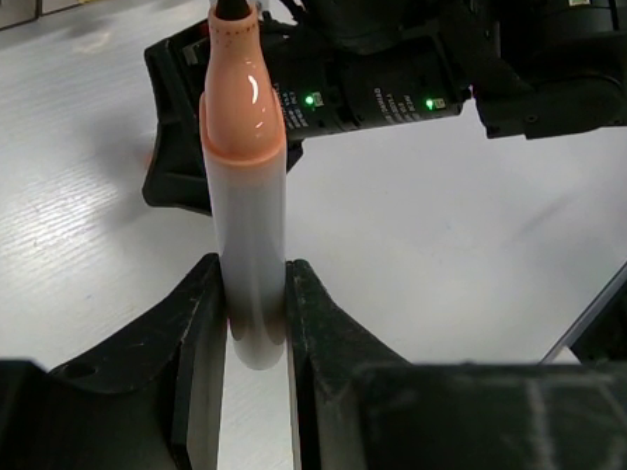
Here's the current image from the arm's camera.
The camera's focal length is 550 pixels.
Q: depth from camera for the spot at (44,314)
Measure in centimeters.
A: About 31.5 centimetres from the camera.
Q: Range to the spot at (91,208)? Measure in centimeters.
A: The depth is 34.8 centimetres.
Q: What distance is the spot at (68,20) from the camera at? Measure in centimeters.
A: The camera is 38.0 centimetres from the spot at (68,20).
Q: Report the depth value at the spot at (96,163). Measure in centimeters.
A: Maybe 35.8 centimetres.
Q: depth of the spot at (344,41)
Measure in centimeters.
A: About 22.4 centimetres from the camera.
Q: What's the distance to the spot at (338,31) from the camera position? Measure in centimeters.
A: Roughly 21.8 centimetres from the viewpoint.
Q: What is the depth value of the spot at (582,222)? Measure in centimeters.
A: That's 57.4 centimetres.
